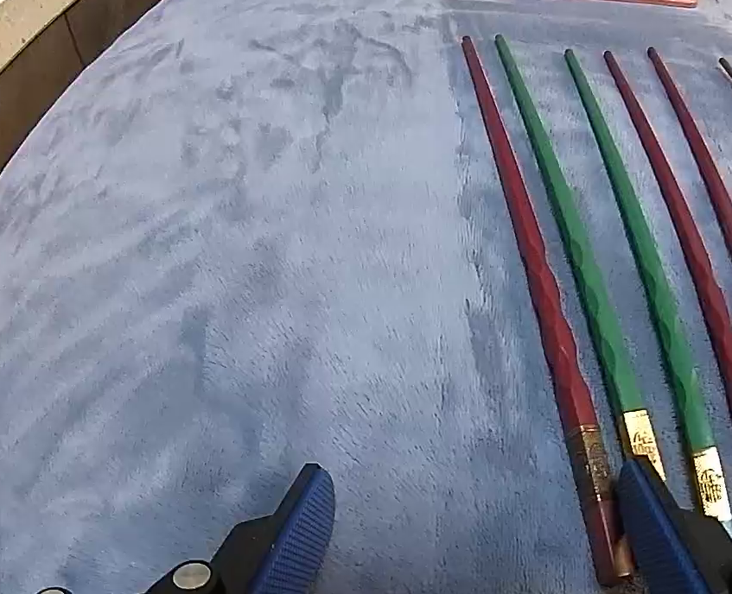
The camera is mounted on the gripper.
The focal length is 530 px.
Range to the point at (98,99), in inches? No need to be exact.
10 inches
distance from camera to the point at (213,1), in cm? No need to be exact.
32 centimetres
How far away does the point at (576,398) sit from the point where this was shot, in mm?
125 millimetres
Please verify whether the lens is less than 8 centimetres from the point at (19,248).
no
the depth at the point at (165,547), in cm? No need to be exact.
12 centimetres
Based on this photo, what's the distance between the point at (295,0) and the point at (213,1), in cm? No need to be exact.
7 centimetres
